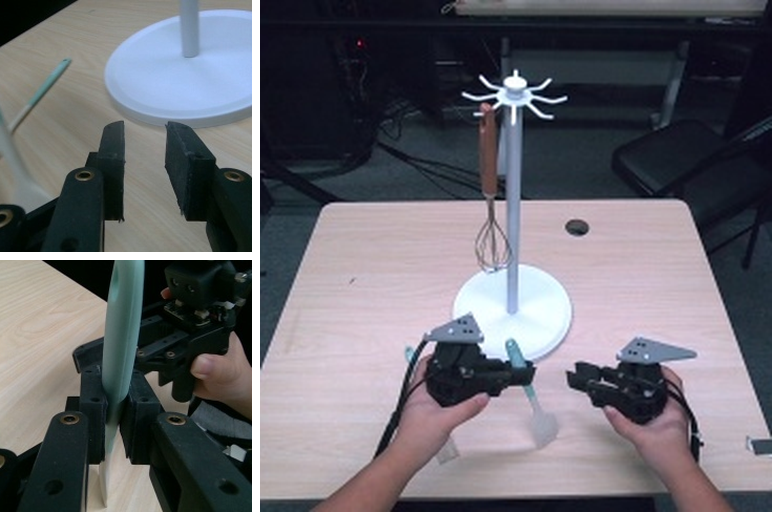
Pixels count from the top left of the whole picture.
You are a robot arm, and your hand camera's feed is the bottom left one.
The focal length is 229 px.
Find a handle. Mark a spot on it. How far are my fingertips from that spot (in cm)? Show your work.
Where the fingertips would meet: pixel (114, 401), depth ≈ 11.4 cm
Handle: pixel (124, 339), depth ≈ 7.7 cm
Ahead = object depth − fingertip depth = 7.7 − 11.4 = -3.7 cm
Right of the fingertips ≈ 0.0 cm
Down from the fingertips ≈ -2.3 cm
Straight-line distance = √(ahead² + right² + down²) = √((-3.7)² + 0.0² + (-2.3)²) = 4.4 cm
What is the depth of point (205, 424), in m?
1.43
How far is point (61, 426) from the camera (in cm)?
7.2
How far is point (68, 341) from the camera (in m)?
0.33
